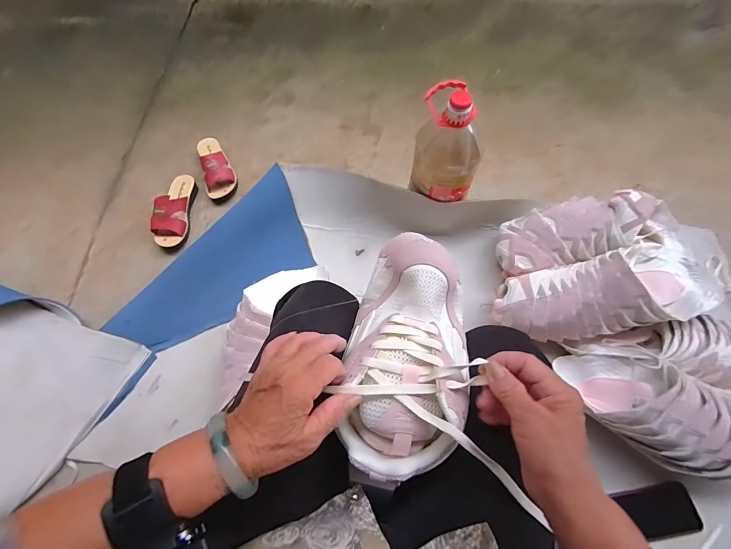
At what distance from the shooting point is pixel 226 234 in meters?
0.876

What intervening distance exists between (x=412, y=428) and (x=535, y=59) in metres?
1.533

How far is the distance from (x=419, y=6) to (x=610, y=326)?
4.666 ft

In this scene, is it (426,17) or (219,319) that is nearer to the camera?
(219,319)

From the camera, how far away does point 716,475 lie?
0.615 meters

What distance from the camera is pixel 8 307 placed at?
2.659 feet

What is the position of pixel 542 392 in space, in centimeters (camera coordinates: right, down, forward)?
(14.3, 9.5, 28.5)

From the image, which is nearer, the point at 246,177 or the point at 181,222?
the point at 181,222

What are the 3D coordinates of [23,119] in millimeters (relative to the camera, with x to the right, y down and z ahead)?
(-1063, -480, 1099)

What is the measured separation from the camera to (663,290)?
2.413 feet

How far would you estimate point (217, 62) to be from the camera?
1.295 m

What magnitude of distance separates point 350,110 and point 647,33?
1.275 meters

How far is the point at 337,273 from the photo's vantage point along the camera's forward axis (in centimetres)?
78.0

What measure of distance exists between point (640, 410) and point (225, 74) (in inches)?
59.40

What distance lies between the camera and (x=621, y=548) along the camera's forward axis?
0.221 metres

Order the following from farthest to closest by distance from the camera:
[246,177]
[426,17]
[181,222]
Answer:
[426,17]
[246,177]
[181,222]

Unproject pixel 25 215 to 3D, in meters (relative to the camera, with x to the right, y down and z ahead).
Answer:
(-0.948, -0.164, 0.986)

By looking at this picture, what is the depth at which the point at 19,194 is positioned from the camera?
39.87 inches

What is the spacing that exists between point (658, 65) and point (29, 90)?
2239mm

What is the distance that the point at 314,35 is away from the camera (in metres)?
1.387

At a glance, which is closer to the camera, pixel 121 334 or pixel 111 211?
pixel 121 334

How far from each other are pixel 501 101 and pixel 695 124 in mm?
645

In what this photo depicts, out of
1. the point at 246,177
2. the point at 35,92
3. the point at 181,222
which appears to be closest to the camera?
the point at 181,222
